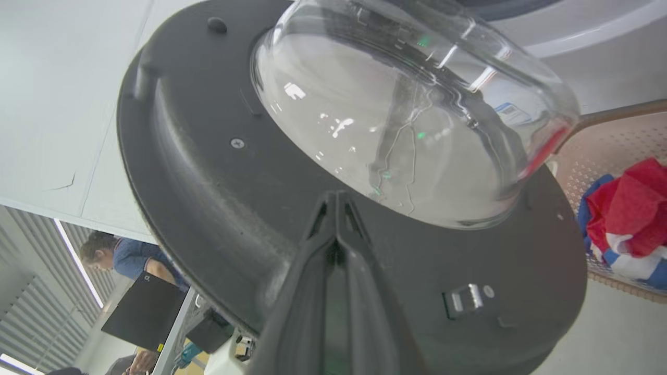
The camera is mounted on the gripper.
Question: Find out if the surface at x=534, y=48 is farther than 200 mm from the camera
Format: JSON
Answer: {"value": true}

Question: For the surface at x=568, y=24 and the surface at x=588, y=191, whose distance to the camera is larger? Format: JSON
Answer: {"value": "surface at x=588, y=191"}

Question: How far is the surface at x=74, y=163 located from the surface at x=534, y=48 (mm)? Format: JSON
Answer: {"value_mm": 1146}

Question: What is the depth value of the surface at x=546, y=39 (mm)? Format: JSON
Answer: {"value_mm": 365}

